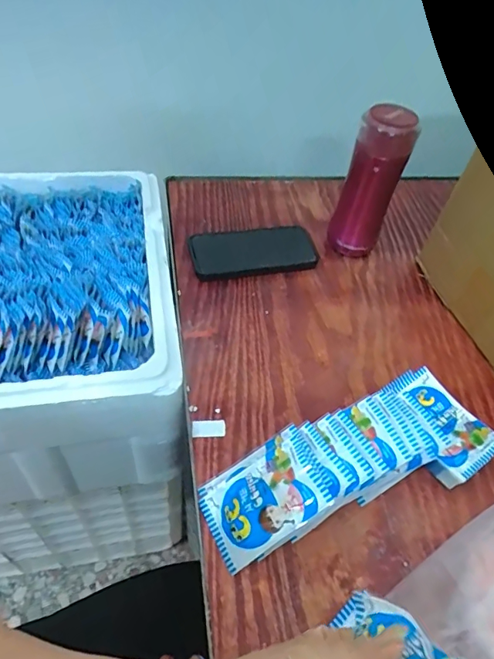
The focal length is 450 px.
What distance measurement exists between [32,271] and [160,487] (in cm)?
36.3

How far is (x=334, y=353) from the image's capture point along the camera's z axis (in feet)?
1.681

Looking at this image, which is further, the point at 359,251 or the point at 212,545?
the point at 359,251

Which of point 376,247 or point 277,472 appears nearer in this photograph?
point 277,472

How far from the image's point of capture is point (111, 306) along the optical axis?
54.9cm

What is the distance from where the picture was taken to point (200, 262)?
577 millimetres

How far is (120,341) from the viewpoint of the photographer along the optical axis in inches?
22.57

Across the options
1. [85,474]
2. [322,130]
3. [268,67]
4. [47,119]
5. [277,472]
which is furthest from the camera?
[322,130]

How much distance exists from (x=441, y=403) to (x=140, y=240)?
42.1 centimetres

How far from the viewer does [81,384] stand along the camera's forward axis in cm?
43.4

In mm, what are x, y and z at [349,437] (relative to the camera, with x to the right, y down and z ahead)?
(91, 96, 400)

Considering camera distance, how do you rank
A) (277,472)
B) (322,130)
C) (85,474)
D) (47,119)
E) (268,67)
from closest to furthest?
(277,472) < (47,119) < (85,474) < (268,67) < (322,130)

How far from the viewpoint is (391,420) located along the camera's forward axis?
0.416m

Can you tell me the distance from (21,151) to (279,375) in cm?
43.6

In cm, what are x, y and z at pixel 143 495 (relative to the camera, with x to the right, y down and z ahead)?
(-16.3, 26.1, 70.1)

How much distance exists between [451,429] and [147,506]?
0.517m

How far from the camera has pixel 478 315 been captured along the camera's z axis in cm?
51.0

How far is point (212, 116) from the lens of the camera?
0.733 m

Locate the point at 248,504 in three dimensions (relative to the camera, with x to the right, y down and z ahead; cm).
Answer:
(0.2, 14.5, 37.1)

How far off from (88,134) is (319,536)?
54.5cm

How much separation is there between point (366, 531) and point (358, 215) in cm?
38.6

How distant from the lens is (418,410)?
1.458ft

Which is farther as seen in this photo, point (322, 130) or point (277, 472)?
point (322, 130)
